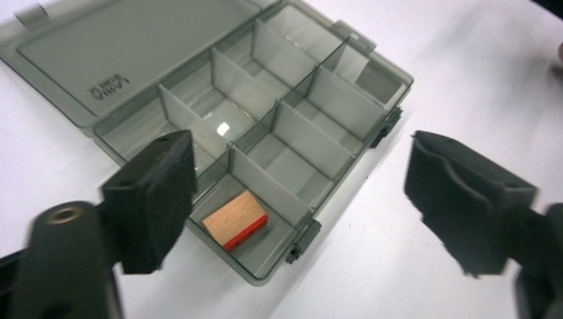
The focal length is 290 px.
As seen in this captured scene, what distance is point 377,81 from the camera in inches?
9.86

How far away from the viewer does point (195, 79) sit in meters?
0.234

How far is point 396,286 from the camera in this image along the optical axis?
20.0cm

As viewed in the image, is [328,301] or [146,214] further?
[328,301]

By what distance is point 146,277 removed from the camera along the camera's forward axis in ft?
0.571

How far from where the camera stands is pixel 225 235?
6.98 inches

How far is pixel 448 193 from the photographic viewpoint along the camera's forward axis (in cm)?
8.0

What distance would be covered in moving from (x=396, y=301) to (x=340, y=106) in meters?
0.148

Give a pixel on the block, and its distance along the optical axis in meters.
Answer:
[235,219], 0.183 meters

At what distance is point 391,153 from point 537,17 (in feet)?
1.135

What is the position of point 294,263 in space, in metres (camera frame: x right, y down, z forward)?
(0.008, 0.070, 0.194)

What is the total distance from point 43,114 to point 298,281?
0.215 meters

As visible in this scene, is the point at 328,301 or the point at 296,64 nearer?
the point at 328,301

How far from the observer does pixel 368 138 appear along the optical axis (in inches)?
8.57

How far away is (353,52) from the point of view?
24.9 centimetres

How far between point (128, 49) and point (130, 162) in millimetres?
197

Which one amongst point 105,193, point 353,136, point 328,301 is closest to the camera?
point 105,193

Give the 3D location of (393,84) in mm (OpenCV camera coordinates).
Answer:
(94, -63, 241)
